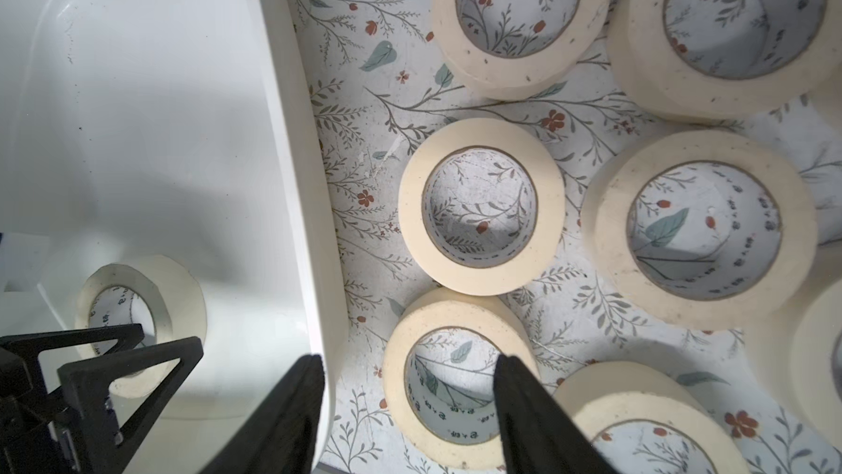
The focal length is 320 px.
With respect to the gripper tips, the lateral displacement of the cream art tape roll located at x=700, y=225 is 203 mm right.
The scene depth at the cream art tape roll located at x=700, y=225 is 226 mm.
